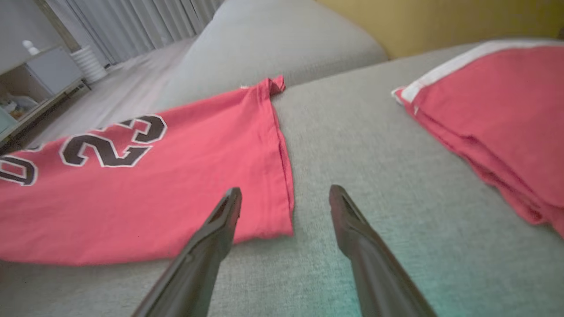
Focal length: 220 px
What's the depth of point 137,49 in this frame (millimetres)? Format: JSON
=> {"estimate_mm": 3004}
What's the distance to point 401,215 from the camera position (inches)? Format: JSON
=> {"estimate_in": 5.0}
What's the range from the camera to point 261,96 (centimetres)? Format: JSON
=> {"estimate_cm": 26.6}
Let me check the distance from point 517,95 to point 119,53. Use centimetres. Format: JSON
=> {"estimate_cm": 415.0}
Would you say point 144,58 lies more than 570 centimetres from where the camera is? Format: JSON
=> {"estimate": false}
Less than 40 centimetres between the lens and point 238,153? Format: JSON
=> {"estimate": true}
